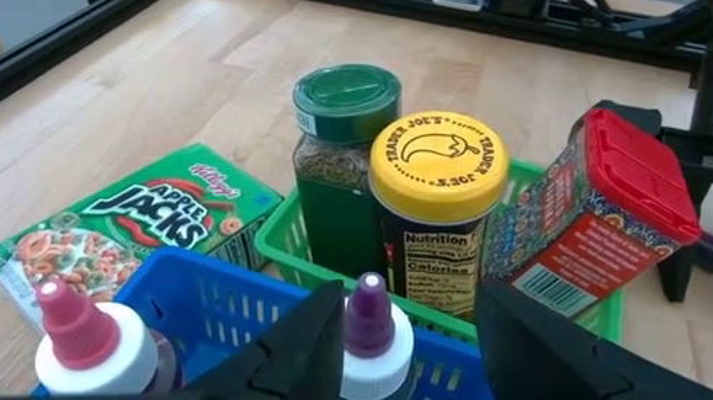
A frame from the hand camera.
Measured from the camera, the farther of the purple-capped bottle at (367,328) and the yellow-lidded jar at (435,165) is the yellow-lidded jar.
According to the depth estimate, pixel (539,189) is 8.8 in from the camera.
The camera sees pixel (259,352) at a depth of 2.7 in.
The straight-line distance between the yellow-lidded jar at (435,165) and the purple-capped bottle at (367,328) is 2.6 in.
